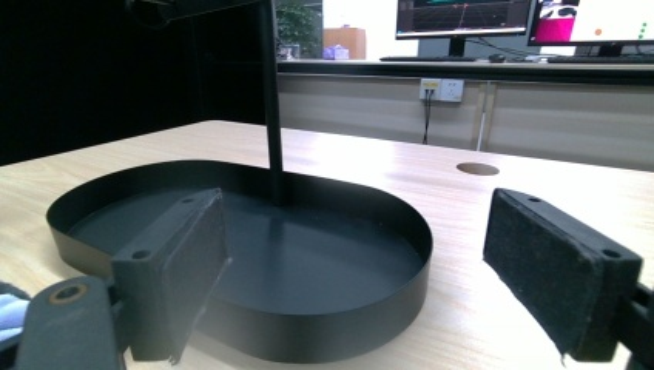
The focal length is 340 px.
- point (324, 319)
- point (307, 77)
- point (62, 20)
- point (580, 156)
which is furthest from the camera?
point (307, 77)

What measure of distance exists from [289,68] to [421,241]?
1423 mm

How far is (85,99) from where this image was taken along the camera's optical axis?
0.855 meters

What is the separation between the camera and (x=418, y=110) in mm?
1345

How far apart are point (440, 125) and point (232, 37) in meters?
0.862

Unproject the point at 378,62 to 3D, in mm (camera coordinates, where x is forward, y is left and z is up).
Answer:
(1294, -205, 478)

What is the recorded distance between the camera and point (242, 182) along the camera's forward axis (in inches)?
13.01

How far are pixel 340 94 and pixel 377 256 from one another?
1.340 m

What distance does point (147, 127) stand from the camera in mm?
1008

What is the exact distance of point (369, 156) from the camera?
1.527ft

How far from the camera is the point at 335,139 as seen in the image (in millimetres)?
566

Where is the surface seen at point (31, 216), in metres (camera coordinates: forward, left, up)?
(0.296, 0.262, -0.028)

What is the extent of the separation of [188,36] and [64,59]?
0.374 m

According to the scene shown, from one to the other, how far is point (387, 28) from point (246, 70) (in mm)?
961

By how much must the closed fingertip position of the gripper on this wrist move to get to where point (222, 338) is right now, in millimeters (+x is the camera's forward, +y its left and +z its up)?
(52, 60, -67)

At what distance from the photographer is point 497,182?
14.42 inches

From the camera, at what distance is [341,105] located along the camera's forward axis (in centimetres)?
150.6

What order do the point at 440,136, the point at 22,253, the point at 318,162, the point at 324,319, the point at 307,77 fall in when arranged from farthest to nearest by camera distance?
the point at 307,77
the point at 440,136
the point at 318,162
the point at 22,253
the point at 324,319

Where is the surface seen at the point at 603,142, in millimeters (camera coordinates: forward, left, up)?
(1032, -865, 135)

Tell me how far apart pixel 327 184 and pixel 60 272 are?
7.84 inches

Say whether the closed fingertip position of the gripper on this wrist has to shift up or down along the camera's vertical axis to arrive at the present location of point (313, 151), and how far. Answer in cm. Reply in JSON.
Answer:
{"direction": "up", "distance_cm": 5.8}

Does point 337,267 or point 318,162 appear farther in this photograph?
point 318,162

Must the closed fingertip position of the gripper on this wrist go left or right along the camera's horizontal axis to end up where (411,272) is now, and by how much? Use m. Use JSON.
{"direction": "right", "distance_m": 0.046}

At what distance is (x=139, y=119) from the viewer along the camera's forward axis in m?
0.985

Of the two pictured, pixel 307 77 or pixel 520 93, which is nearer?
pixel 520 93

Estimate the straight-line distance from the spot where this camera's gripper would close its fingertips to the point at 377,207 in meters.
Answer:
0.160
